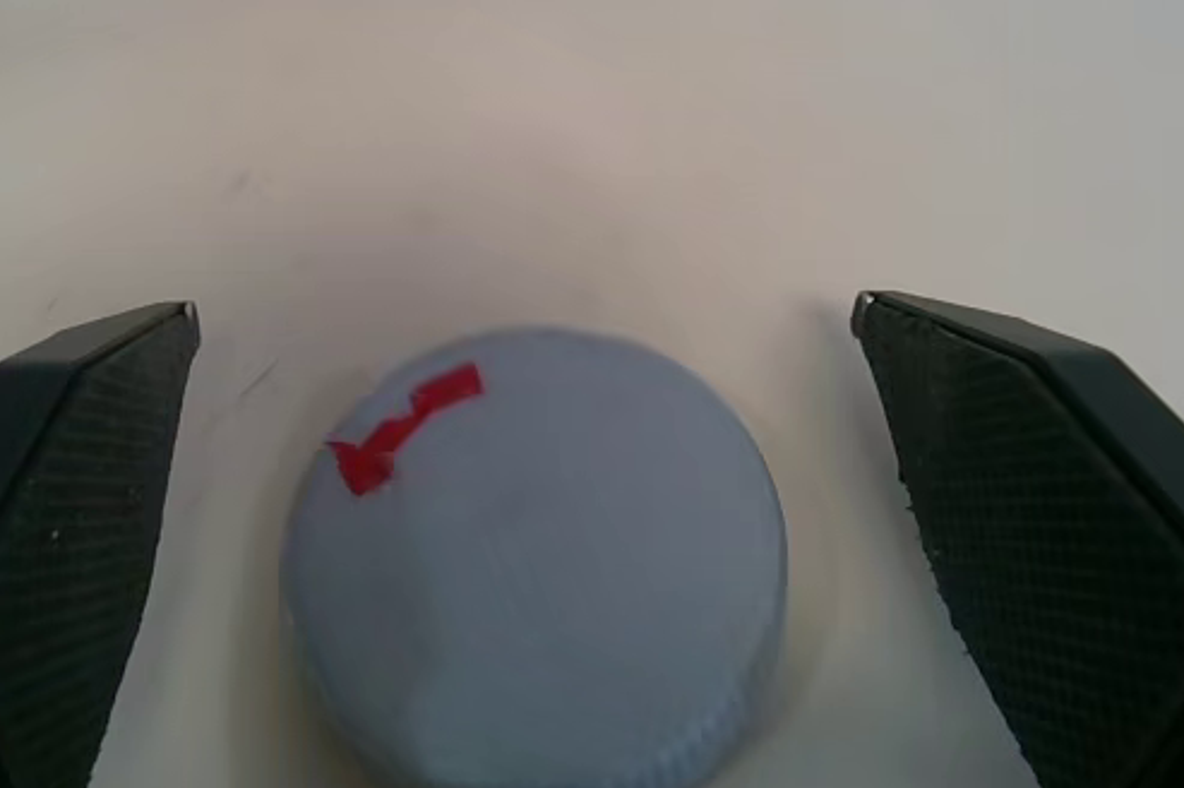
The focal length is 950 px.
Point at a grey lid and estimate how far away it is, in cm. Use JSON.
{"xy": [534, 575], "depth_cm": 7.7}
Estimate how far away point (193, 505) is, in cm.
10.1
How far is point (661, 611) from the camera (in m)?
0.07
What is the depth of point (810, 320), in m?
0.11
